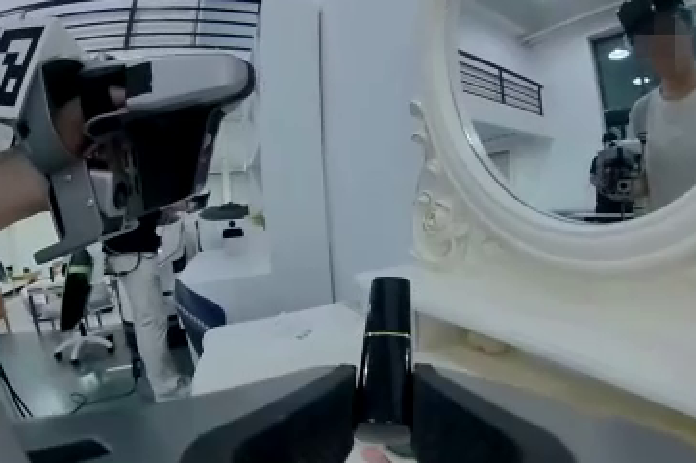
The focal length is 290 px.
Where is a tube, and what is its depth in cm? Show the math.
Pixel: (387, 350)
Endpoints: (360, 364), (412, 364)
Span in pixels = 412 - 360 = 52 px
Real span ≈ 2.0 cm
Distance from the camera = focal length * real span / span in pixels = 290 * 2.0 / 52 = 11.2 cm
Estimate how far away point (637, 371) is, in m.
0.169
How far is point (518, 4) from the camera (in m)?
0.379
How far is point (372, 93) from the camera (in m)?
0.766
